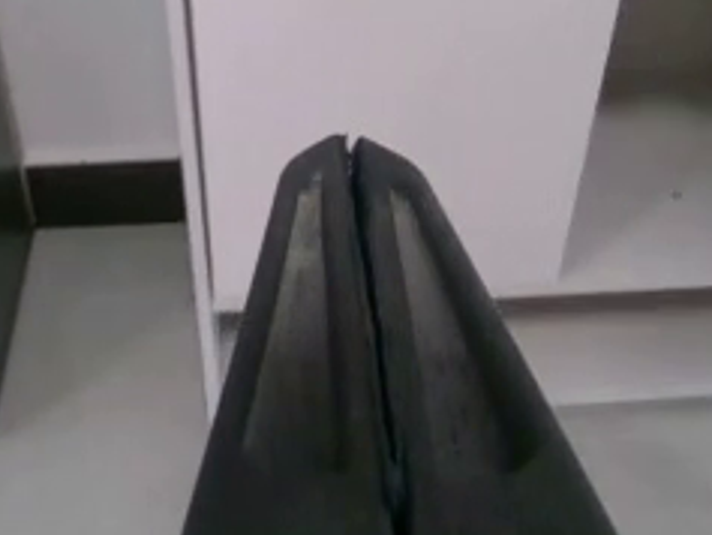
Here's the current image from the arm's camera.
Query: distance from camera to the surface at (232, 214)? [cm]
Result: About 58.9 cm
Query: How much farther away does the surface at (145, 22) sit than the surface at (356, 97)? [cm]
Result: About 22.3 cm
Query: Is the surface at (319, 28) at less than 70 cm from the camera? Yes or no?
Result: Yes
